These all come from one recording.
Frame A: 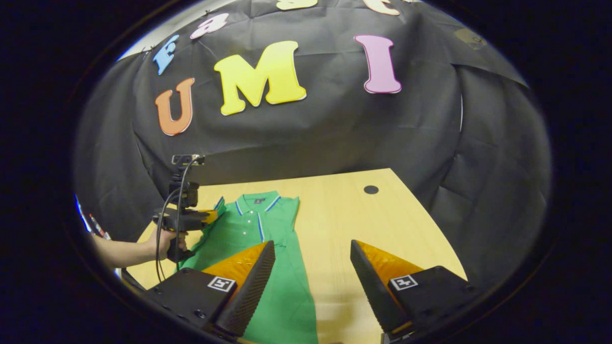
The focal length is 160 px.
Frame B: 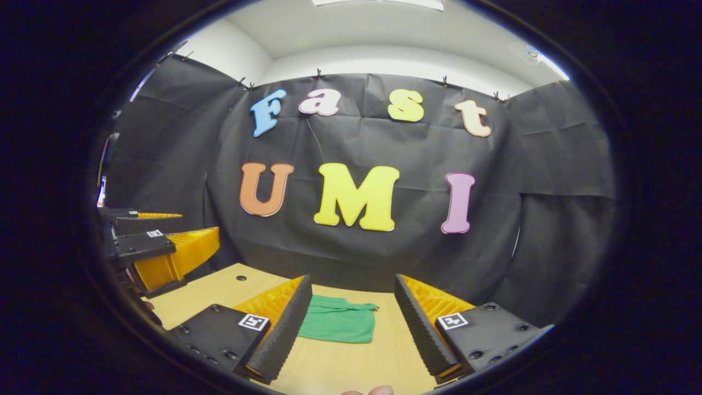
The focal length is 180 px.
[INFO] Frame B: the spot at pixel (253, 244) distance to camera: 773 mm.
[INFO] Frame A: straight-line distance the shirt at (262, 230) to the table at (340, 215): 233 mm.
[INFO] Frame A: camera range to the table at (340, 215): 451 mm.
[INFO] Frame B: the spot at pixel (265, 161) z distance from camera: 811 mm.
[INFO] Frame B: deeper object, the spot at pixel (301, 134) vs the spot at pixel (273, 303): The spot at pixel (301, 134).
